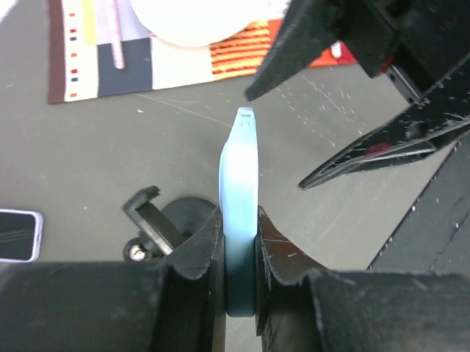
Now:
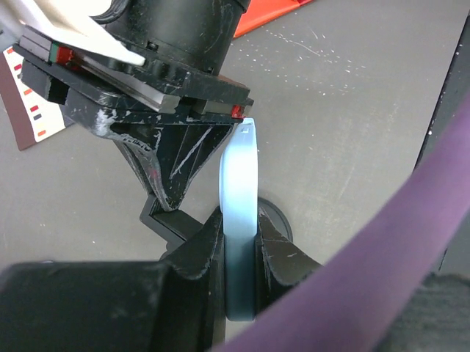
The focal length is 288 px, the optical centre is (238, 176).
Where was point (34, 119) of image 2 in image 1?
[71, 80]
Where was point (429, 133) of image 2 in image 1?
[413, 208]
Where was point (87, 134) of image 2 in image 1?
[113, 110]
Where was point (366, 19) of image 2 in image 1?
[388, 94]
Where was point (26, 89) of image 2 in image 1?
[74, 52]
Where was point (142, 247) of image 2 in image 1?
[128, 227]
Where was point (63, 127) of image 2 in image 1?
[95, 96]
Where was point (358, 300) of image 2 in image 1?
on the gripper
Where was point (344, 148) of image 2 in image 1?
[336, 197]
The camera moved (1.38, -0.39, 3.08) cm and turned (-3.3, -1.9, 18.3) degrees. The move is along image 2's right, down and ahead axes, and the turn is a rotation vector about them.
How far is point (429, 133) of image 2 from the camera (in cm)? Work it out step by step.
Match in image 1: (413, 208)
Lens distortion: small
Corrected for the turn = (413, 208) rotated by (3.3, 1.9, -18.3) degrees = (425, 133)
Shift in x = 425 - 429 = -4 px, too small to triangulate
Depth by eye ~ 35.1 cm
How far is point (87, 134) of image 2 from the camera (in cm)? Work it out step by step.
Match in image 1: (113, 110)
Lens distortion: small
Corrected for the turn = (113, 110) rotated by (3.3, 1.9, -18.3) degrees = (106, 135)
Shift in x = 106 - 87 = 19 px
Pixels from centre = 106 - 238 = -132 px
Depth = (focal length * move right - pixels from centre * move ahead) / shift = (288 * 1.38 - (-132) * 3.08) / 19 = (397.44 - (-406.56)) / 19 = 804 / 19 = 42.3 cm
